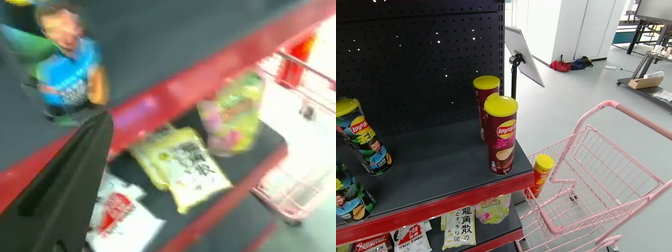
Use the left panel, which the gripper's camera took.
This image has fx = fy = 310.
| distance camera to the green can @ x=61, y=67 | 25 cm |
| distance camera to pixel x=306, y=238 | 105 cm |
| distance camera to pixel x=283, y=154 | 77 cm |
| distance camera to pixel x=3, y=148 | 28 cm |
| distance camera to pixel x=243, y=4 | 40 cm |
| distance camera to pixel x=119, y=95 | 30 cm |
